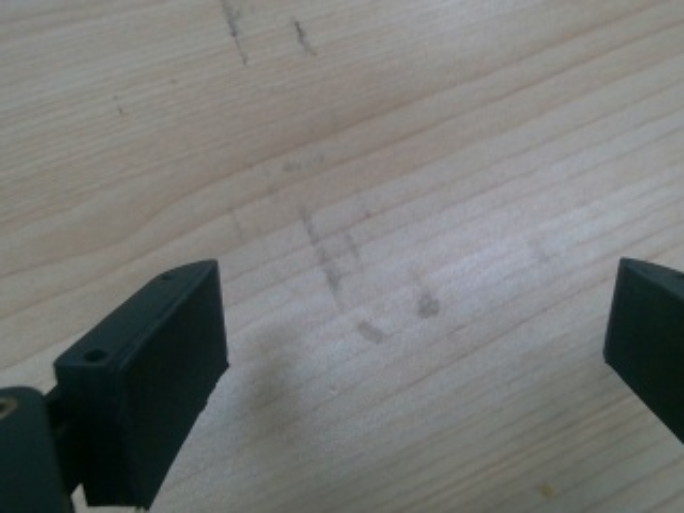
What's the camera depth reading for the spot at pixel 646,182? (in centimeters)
12.8
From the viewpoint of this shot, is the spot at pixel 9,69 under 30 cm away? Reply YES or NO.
YES
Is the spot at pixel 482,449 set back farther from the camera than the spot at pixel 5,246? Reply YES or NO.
NO
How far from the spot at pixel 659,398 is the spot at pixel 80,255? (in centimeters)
14.3
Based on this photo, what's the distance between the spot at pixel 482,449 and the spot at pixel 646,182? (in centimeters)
8.9
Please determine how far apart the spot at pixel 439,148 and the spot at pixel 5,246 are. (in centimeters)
12.9
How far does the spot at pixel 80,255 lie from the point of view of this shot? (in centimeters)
13.4
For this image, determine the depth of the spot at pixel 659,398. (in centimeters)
7.8
